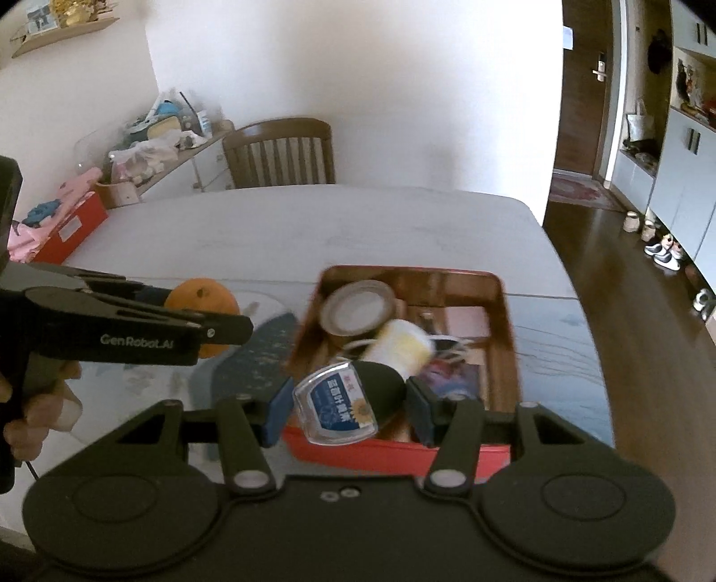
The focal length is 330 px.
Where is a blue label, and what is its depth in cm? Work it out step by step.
Position in the image: (340, 407)
Endpoints: (323, 380), (342, 431)
Apparent size = sqrt((342 - 323)^2 + (431 - 380)^2) = 54 px
Actual size: about 2.3 cm
Distance = focal length * actual size / apparent size = 330 * 2.3 / 54 = 14.1 cm
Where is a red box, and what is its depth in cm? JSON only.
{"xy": [71, 228], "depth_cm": 62.8}
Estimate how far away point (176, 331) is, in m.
0.133
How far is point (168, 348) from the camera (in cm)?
13.2
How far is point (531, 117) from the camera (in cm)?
92.8
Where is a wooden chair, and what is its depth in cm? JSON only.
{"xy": [282, 151], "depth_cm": 118.0}
